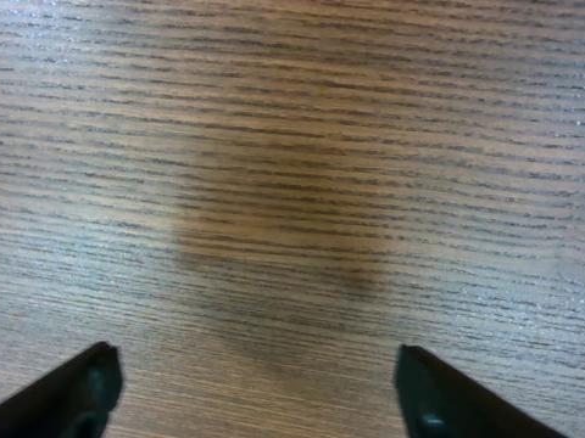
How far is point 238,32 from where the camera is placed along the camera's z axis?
83 millimetres

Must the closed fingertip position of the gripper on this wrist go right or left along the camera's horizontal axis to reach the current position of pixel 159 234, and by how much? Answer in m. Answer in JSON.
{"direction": "left", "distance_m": 0.028}

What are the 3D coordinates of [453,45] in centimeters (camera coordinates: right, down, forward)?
(3.2, -3.5, 8.2)

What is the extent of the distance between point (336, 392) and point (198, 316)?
51mm

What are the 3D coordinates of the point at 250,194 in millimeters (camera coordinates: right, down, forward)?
(-11, -6, 99)

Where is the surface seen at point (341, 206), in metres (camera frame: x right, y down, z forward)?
(0.012, -0.003, 0.099)

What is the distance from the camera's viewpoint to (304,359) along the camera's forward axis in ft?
0.402

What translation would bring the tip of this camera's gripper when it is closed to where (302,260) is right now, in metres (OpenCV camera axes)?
(0.011, -0.023, 0.012)

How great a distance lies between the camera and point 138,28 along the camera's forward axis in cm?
8.3

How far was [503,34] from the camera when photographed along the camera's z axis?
0.081 m

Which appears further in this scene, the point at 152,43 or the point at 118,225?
the point at 118,225

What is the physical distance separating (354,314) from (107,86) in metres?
0.087

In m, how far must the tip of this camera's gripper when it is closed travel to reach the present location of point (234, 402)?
0.049

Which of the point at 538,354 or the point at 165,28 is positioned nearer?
the point at 165,28

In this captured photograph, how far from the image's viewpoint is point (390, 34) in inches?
3.22

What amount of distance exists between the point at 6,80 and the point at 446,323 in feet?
0.426

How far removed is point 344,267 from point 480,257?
0.112 ft

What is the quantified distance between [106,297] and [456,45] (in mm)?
113

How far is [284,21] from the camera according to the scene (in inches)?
3.20

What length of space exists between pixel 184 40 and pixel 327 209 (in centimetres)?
5.1

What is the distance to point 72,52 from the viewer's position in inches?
3.36

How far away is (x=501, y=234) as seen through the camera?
0.101 m

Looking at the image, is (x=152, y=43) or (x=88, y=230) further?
(x=88, y=230)

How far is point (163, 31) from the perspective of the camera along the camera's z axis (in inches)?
3.25

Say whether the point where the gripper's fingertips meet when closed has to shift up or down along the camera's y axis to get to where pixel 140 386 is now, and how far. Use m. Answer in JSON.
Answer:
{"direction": "down", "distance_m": 0.024}
